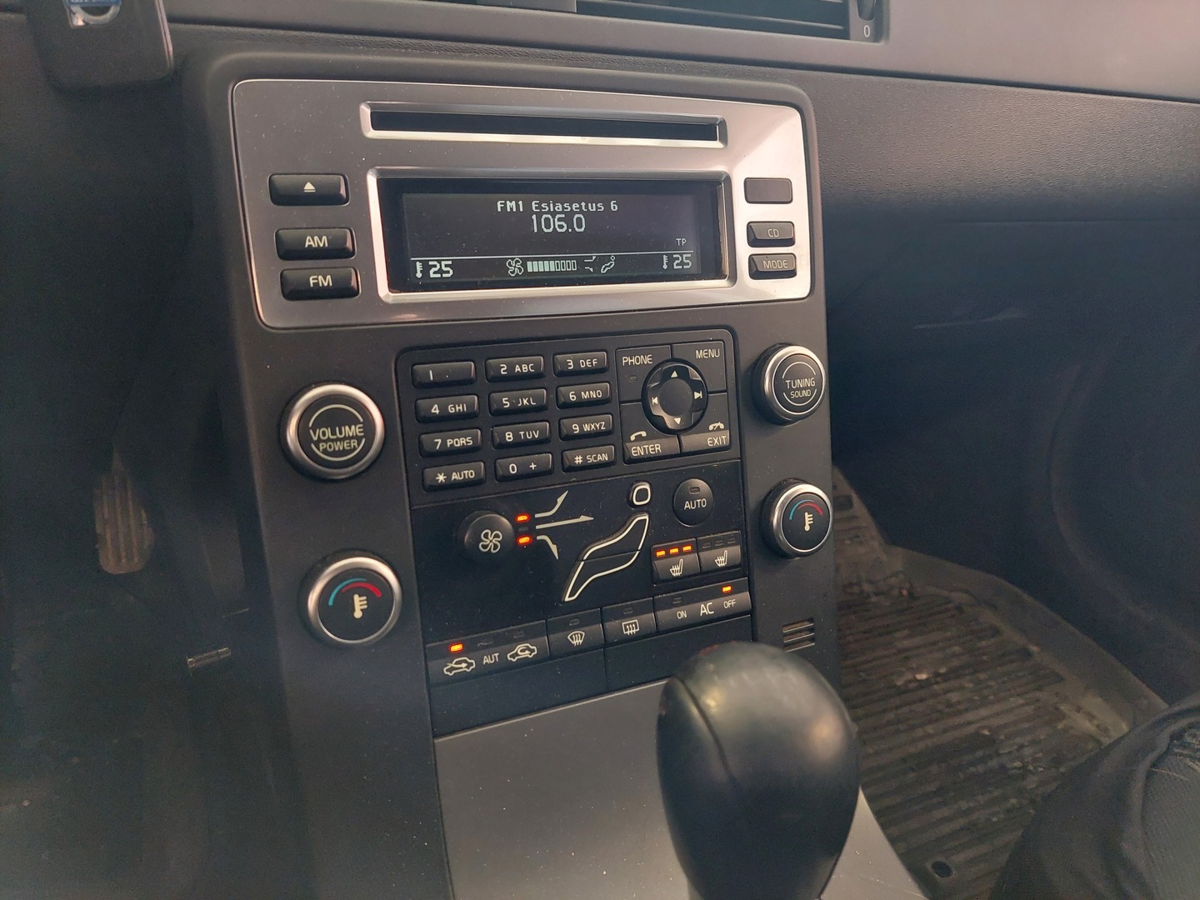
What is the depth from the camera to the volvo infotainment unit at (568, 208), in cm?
31.3
